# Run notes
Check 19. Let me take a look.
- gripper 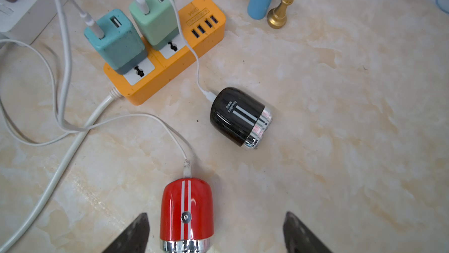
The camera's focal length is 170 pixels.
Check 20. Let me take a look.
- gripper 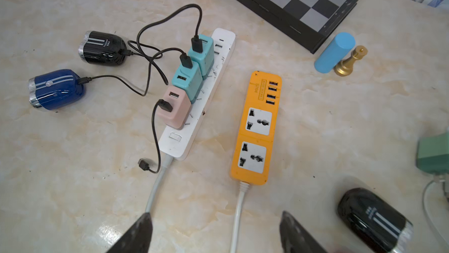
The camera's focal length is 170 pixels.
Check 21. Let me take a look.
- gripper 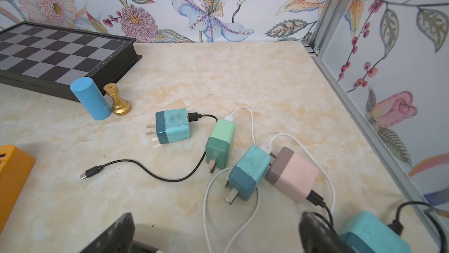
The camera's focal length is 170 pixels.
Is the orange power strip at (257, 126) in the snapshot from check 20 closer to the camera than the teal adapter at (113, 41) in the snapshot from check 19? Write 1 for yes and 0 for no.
0
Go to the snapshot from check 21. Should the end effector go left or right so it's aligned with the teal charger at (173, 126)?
left
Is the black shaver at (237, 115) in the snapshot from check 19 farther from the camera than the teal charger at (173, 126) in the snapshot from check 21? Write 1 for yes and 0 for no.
0
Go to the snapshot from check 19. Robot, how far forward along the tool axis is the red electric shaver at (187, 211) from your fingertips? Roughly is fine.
55 mm
